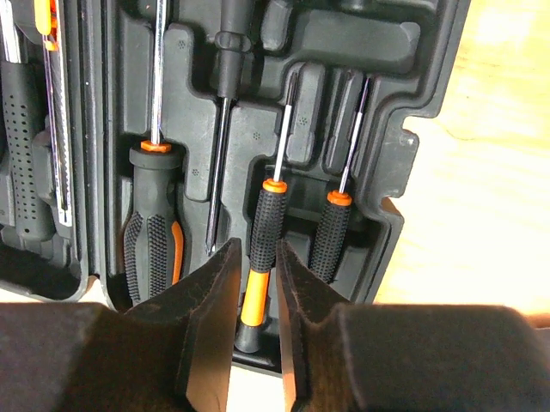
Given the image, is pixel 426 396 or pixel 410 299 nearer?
pixel 426 396

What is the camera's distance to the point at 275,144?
14.9 cm

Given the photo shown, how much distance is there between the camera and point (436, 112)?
0.123 metres

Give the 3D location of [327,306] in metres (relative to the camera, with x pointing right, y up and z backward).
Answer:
(0.013, -0.024, -0.077)

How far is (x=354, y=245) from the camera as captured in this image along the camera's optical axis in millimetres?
157

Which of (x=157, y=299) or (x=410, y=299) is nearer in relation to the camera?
(x=157, y=299)

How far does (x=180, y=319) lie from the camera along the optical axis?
6.3 cm

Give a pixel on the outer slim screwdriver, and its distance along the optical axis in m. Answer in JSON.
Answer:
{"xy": [332, 227], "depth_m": 0.153}

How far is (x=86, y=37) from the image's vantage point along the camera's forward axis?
0.484ft

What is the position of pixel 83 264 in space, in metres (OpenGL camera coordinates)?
(-0.107, -0.034, -0.187)

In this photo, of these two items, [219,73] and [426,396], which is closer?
[426,396]

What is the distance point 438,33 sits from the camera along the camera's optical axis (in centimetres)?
11.8

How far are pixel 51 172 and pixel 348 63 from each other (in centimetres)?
16.5

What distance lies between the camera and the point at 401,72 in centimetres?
14.1

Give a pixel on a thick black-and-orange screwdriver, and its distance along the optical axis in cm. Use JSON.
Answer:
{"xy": [154, 241], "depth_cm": 17.0}

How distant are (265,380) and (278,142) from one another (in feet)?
0.551

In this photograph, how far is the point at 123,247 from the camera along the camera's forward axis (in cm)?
18.5

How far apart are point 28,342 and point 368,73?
0.459ft

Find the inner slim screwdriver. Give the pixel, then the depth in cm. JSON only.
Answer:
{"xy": [267, 215], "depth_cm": 15.5}

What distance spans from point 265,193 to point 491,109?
108 mm
